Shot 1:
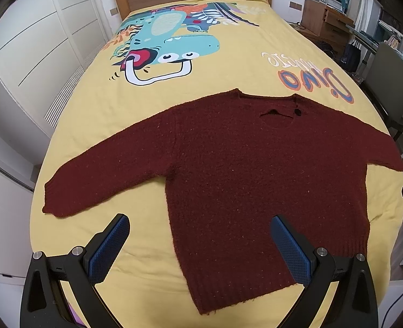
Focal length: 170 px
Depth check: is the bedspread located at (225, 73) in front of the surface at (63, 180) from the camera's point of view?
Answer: No
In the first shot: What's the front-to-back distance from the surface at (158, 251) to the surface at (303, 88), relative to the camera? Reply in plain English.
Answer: The surface at (303, 88) is farther by 15.6 cm.
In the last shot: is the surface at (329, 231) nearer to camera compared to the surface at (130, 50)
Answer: Yes
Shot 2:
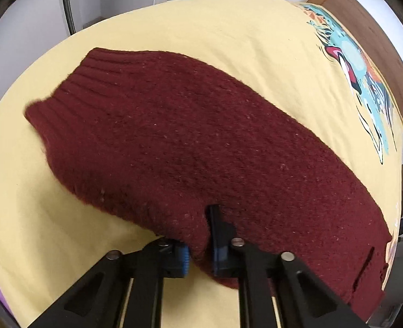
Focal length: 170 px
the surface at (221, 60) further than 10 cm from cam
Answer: Yes
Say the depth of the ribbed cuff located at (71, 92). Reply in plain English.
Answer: 12.8 cm.
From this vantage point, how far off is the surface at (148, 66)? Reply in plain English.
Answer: Around 14.4 cm.
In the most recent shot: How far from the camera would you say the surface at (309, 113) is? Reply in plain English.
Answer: It's about 20.2 cm away.
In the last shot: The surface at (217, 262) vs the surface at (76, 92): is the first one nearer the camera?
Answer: Yes
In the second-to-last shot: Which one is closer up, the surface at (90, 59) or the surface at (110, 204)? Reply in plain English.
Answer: The surface at (110, 204) is nearer the lens.
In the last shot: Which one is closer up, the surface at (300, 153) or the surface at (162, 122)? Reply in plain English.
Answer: The nearer one is the surface at (162, 122).
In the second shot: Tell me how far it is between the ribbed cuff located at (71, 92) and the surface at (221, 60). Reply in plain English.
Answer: Approximately 18.6 cm.
